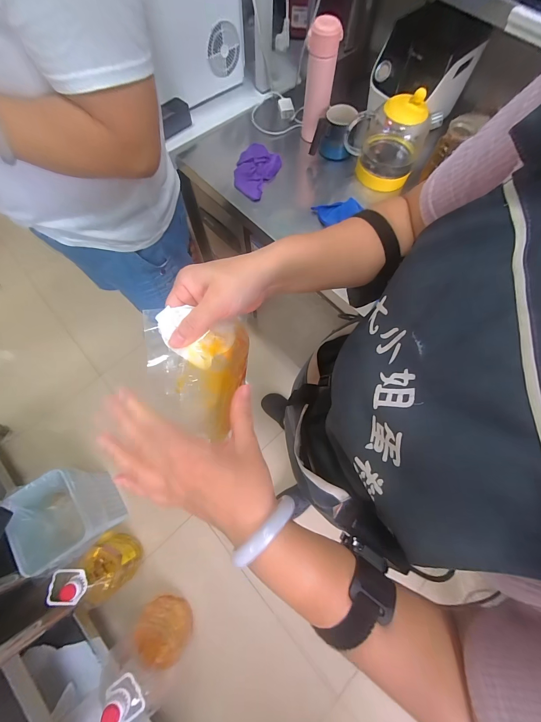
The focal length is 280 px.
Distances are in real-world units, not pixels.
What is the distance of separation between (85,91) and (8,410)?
8.010ft

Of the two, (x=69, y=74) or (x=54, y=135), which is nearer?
(x=69, y=74)

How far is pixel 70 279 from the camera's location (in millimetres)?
1845

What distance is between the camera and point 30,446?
1.348 meters

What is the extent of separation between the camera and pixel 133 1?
344 mm

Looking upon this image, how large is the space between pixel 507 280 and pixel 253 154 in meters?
0.797

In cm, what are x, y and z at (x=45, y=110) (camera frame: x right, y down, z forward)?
(-29.8, -33.1, 37.3)

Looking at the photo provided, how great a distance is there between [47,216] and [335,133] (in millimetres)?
693

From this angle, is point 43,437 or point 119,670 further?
point 43,437

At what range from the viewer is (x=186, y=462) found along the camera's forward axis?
0.687ft

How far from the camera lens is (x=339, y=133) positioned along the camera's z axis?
2.371 ft

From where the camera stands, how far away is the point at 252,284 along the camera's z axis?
0.254 m

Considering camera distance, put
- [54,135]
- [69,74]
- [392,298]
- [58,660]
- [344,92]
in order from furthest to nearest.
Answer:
1. [344,92]
2. [58,660]
3. [54,135]
4. [69,74]
5. [392,298]

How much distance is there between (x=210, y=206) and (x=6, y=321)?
6.277 ft

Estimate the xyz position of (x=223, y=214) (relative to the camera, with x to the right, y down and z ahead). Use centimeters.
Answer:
(-13.9, -43.8, 84.0)

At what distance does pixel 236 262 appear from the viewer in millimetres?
261

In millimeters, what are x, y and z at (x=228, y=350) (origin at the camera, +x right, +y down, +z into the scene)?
(-41, -10, 275)

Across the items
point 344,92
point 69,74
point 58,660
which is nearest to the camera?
point 69,74

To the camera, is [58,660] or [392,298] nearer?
[392,298]

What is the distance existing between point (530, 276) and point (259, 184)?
2.445 ft

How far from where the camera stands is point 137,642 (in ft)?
3.126

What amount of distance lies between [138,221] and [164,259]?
113 millimetres

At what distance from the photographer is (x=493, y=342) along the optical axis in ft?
0.578
